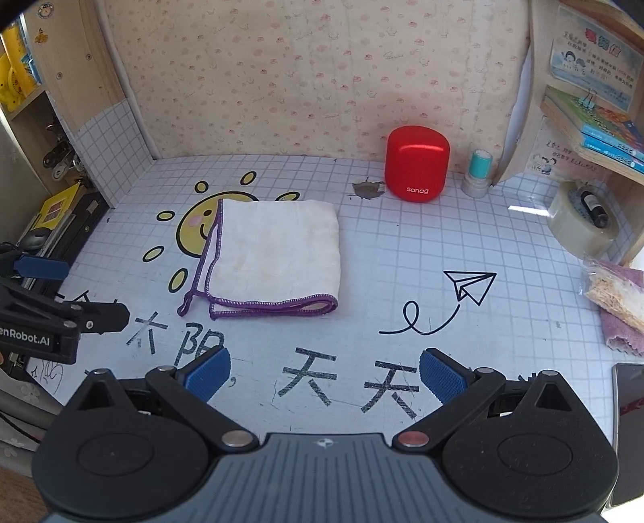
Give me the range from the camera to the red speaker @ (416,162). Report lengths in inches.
11.9 inches.
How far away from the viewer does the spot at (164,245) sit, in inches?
13.4 inches.
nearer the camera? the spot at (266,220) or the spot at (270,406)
The spot at (270,406).
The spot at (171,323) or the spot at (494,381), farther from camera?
The spot at (171,323).
